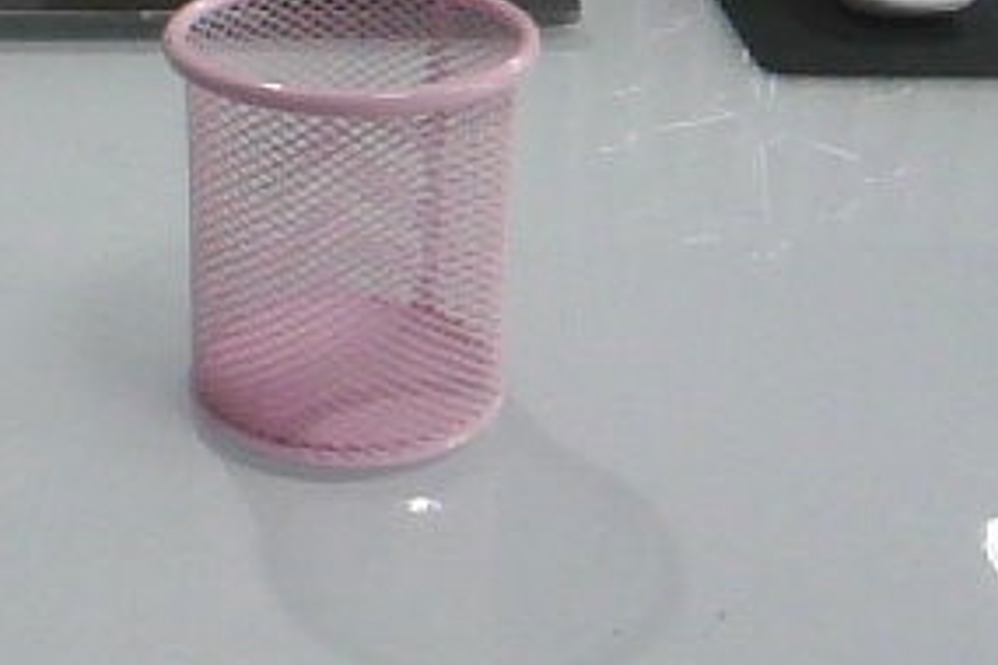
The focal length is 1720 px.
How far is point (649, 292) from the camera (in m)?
0.49
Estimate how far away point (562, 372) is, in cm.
45.5
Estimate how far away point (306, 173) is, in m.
0.39
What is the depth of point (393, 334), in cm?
40.0
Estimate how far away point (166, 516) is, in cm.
39.9
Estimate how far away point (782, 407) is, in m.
0.44
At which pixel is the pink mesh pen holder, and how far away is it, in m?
(351, 134), 0.380 m
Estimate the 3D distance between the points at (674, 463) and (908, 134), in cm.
23.8
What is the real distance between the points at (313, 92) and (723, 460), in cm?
14.0
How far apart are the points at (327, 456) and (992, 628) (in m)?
0.15
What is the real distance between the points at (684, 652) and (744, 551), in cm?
3.9
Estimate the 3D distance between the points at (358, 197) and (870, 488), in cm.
14.1
